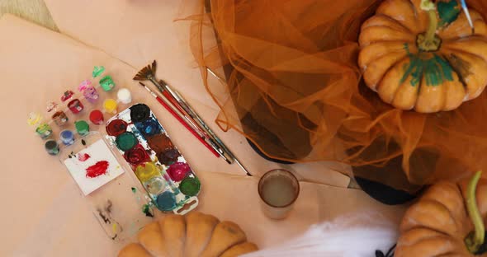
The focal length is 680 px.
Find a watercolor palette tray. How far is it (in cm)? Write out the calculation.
Location: (154, 159)
Edge pixels: (121, 112), (190, 210)
Span in the image = √((190 − 121)² + (210 − 112)²) = 120 px
True span ≈ 18.9 cm
Distance = focal length × true span ÷ span in the image = 680 × 18.9 ÷ 120 = 107.1 cm
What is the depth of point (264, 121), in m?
1.027
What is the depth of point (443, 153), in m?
0.973
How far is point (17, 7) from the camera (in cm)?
119.7
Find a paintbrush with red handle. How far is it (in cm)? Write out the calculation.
Location: (180, 119)
Edge pixels: (139, 81), (219, 156)
Span in the image = √((219 − 139)² + (156 − 81)²) = 110 px
True span ≈ 17.8 cm
Distance = focal length × true span ÷ span in the image = 680 × 17.8 ÷ 110 = 110.0 cm
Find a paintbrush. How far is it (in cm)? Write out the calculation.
Location: (188, 113)
Edge pixels: (144, 67), (248, 175)
Span in the image = √((248 − 144)² + (175 − 67)²) = 150 px
True span ≈ 24.4 cm
Distance = focal length × true span ÷ span in the image = 680 × 24.4 ÷ 150 = 110.6 cm
